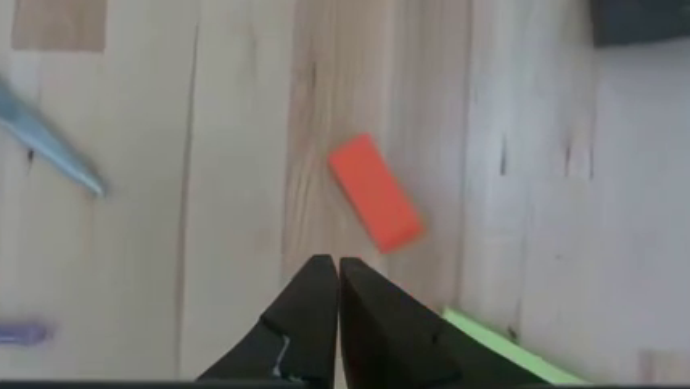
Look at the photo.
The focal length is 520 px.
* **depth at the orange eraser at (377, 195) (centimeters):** 22.6
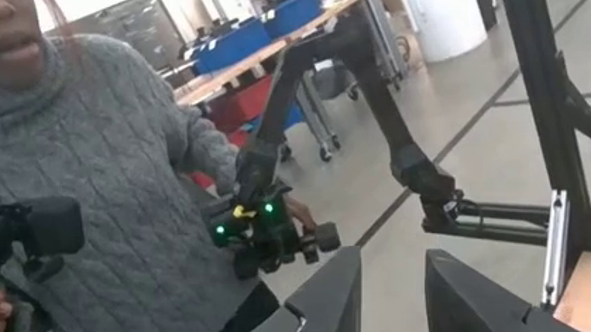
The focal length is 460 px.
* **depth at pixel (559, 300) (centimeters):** 55.7
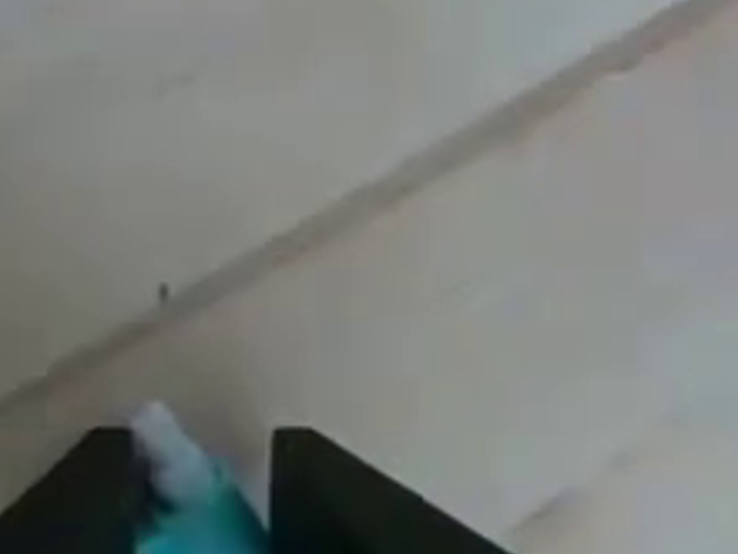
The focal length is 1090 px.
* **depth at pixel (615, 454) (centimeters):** 13.2
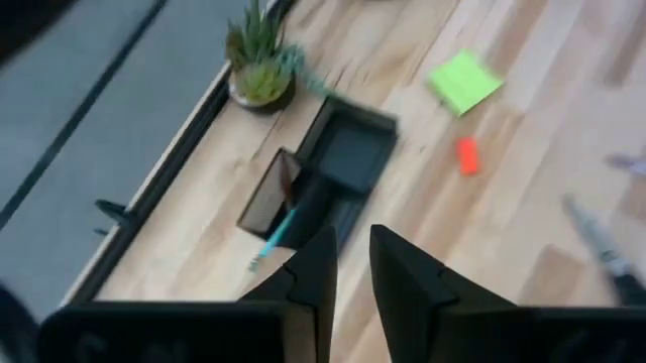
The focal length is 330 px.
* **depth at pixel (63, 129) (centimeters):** 169.1
